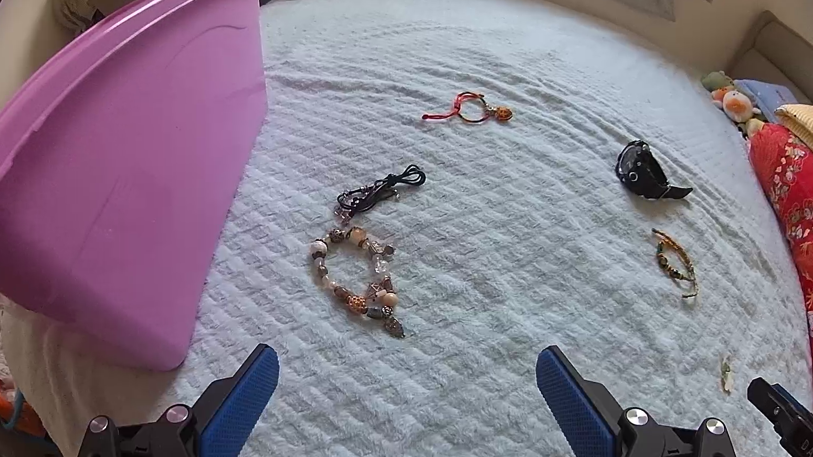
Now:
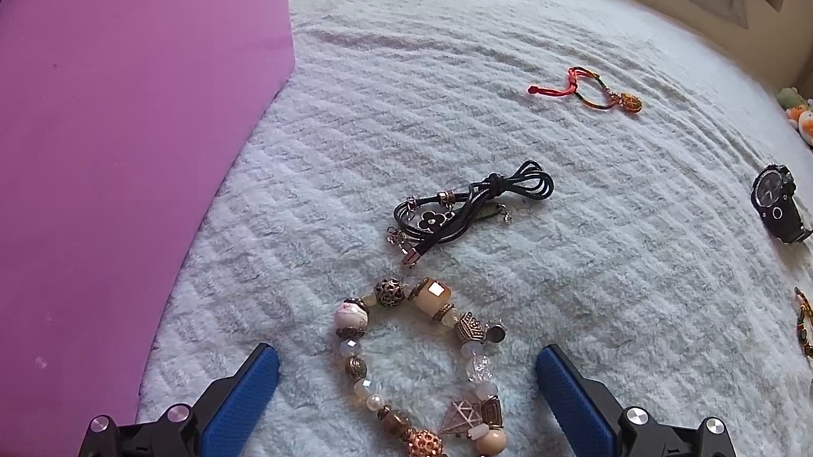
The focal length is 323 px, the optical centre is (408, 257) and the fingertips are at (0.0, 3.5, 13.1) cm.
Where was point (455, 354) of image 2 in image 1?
[370, 262]
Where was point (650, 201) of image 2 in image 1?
[497, 179]
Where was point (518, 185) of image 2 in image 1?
[405, 179]
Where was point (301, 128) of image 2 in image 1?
[279, 154]
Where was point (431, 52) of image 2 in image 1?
[360, 93]
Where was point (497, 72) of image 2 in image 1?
[403, 105]
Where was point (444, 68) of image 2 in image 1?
[368, 106]
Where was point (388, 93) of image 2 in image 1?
[331, 128]
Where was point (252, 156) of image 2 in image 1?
[251, 173]
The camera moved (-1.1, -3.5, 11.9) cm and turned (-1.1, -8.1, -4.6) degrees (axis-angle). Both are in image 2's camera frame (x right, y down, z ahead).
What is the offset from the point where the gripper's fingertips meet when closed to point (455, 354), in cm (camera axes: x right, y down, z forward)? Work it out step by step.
Same point in image 1: (370, 262)
Lens distortion: small
Corrected for the turn = (370, 262) rotated by (1.1, 8.1, 4.6) degrees = (416, 255)
Shift in y = 255 - 354 = -99 px
Pixels from centre = 255 - 257 = -2 px
Depth = (focal length × move down - pixels from centre × move ahead) / shift = (323 × (-3.5) - (-2) × 11.9) / (-99) = (-1130.5 - (-23.8)) / (-99) = -1106.7 / (-99) = 11.2 cm
Right of the camera ≈ 1.7 cm
Down from the camera ≈ 3.5 cm
Offset = (right, down, depth) - fingertips = (1.7, 3.5, 11.2) - (0.0, 3.5, 13.1) = (1.7, 0.0, -1.9) cm
Between the fingers? yes
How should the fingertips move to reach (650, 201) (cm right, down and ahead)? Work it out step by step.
Same point in image 1: (497, 179)
Lens distortion: too large to triangulate
Depth by eye ≈ 14.0 cm
Right of the camera ≈ 13.4 cm
Down from the camera ≈ -3.1 cm
Offset = (right, down, depth) - fingertips = (13.4, -3.1, 14.0) - (0.0, 3.5, 13.1) = (13.4, -6.6, 0.9) cm
Between the fingers? no
